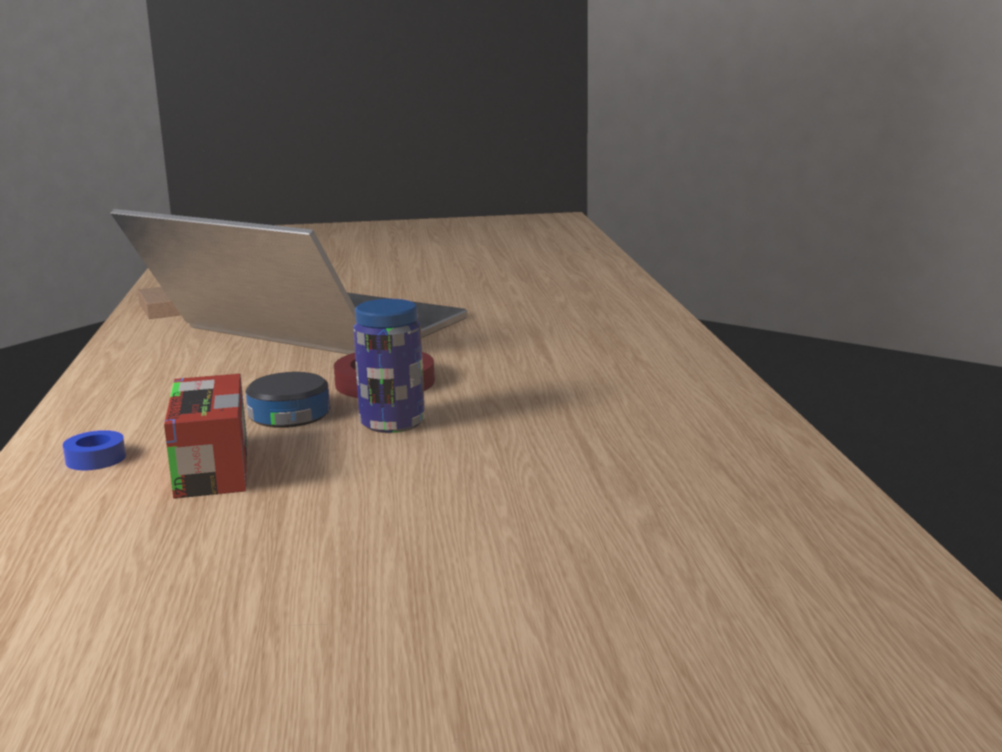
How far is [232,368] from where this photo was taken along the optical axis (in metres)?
1.33

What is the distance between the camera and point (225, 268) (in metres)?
1.35

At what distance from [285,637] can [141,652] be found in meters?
0.10

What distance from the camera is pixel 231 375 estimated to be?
3.529ft

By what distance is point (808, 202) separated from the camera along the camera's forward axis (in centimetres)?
431.7

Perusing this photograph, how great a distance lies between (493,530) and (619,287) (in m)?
0.82

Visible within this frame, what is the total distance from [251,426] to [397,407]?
15.9cm

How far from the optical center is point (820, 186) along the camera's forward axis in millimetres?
4273

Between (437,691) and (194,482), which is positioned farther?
(194,482)

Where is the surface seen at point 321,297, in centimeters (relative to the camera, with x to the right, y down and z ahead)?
(-20.9, -9.2, 130.0)

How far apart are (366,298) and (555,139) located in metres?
0.78

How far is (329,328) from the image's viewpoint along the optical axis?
1.35 meters

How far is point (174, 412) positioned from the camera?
98.1cm

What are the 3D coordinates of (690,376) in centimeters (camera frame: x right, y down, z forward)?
(21.4, 0.0, 126.5)

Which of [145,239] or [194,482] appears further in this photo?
[145,239]

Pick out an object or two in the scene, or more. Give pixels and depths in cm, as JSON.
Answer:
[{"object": "laptop", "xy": [255, 280], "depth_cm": 133.6}]

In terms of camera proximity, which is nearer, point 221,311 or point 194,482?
point 194,482

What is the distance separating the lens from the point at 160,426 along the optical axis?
114.9 centimetres
